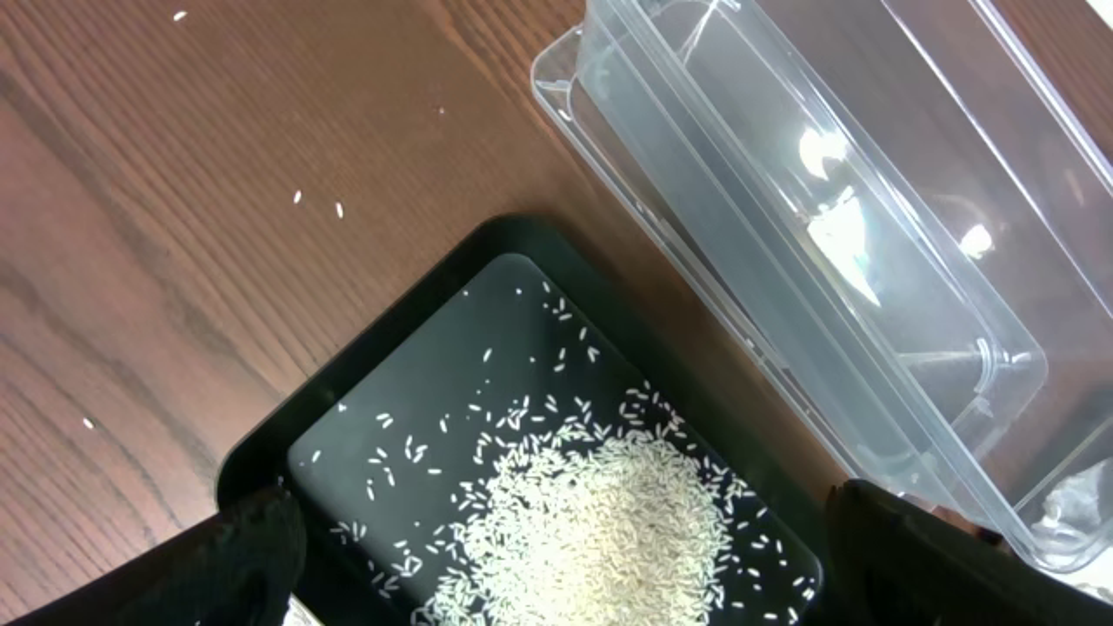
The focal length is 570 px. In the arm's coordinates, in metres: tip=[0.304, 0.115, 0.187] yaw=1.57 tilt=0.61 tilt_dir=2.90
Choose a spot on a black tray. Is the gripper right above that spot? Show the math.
Black tray: at (338, 597)
Going straight down, the gripper lands at: (495, 431)
Error right in the image ~ -0.072 m
Error up in the image ~ -0.077 m
Image right, in the arm's axes = (cos(yaw), sin(yaw)) = (cos(1.57), sin(1.57)) = (0.001, 1.000)
Image up, in the arm's axes = (-sin(yaw), cos(yaw)) = (-1.000, 0.001)
Move = error right * image right + error up * image up = -0.072 * (0.001, 1.000) + (-0.077) * (-1.000, 0.001) = (0.077, -0.072) m
New position = tip + move = (0.304, 0.115) + (0.077, -0.072) = (0.381, 0.043) m
Length of the move = sqrt(0.077**2 + (-0.072)**2) = 0.105 m
Lined up (within 0.02 m)? 0.105 >= 0.02, so no
